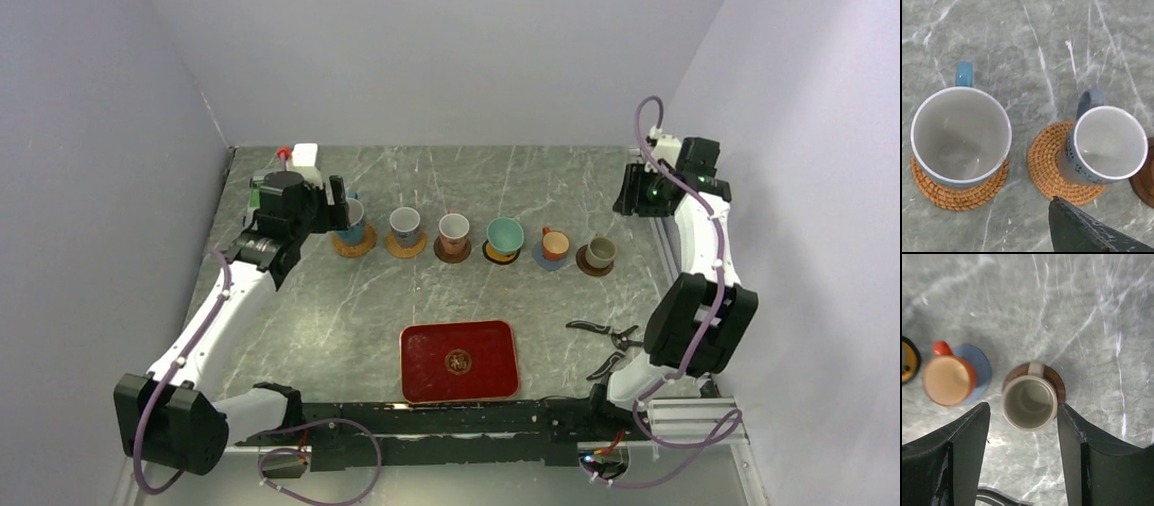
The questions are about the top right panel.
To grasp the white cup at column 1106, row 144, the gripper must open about 2.8 inches.
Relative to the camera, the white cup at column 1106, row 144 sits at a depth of 13.3 inches.
